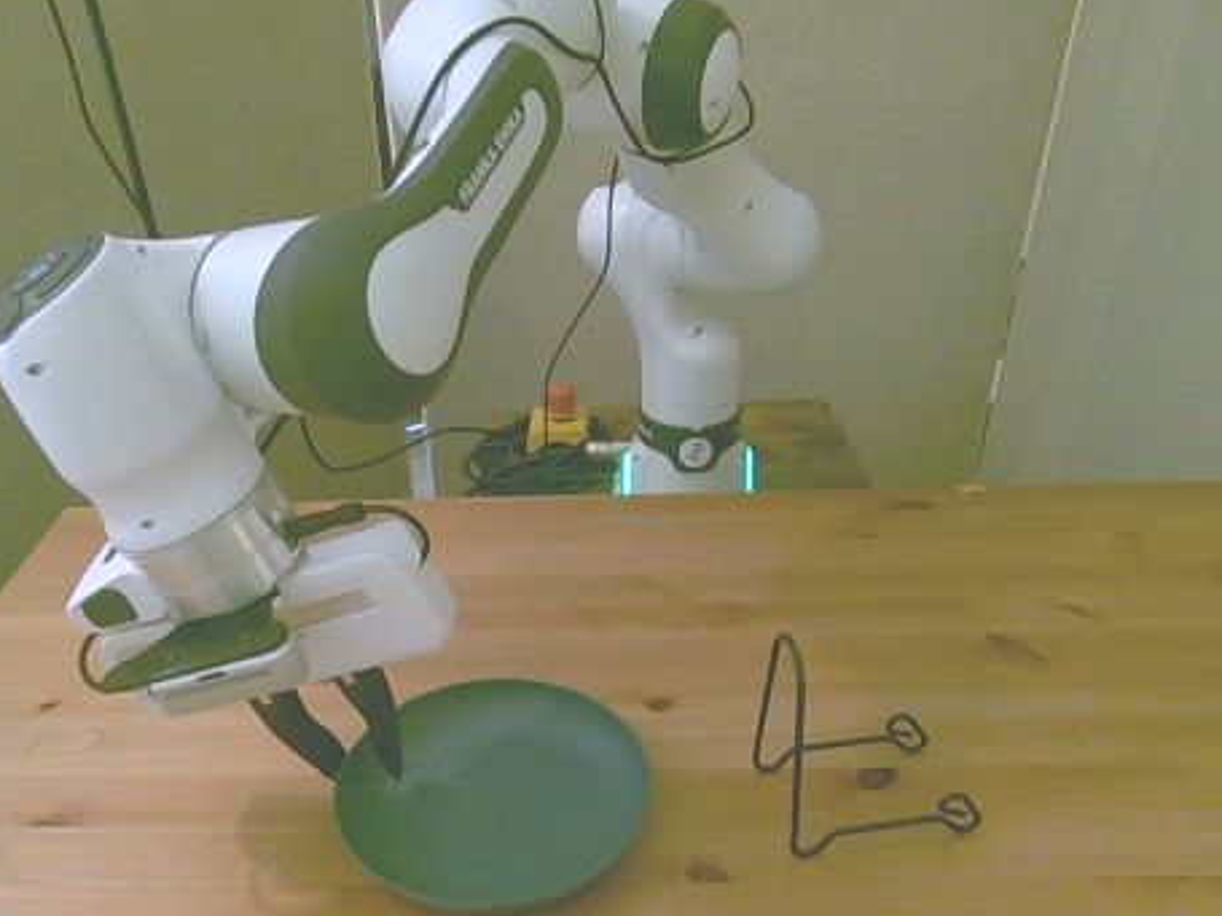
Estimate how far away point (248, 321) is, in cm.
48.8
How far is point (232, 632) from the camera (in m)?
0.581
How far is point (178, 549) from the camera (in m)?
0.511
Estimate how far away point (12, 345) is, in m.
0.455
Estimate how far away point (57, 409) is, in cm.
46.7
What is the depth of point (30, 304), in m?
0.452
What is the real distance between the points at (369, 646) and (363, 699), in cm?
5.1
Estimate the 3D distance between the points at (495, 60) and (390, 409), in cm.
21.2
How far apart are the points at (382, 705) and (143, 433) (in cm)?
22.3
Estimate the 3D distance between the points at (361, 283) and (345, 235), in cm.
2.4
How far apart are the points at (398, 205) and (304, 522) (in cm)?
16.6
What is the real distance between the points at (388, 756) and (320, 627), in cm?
11.3
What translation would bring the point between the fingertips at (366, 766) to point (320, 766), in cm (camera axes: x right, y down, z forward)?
-2.6, -0.3, -1.4
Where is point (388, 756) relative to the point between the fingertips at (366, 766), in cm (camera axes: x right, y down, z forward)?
1.7, -1.1, -2.4
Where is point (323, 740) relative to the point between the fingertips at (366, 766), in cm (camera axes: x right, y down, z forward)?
-2.6, -1.8, -0.7
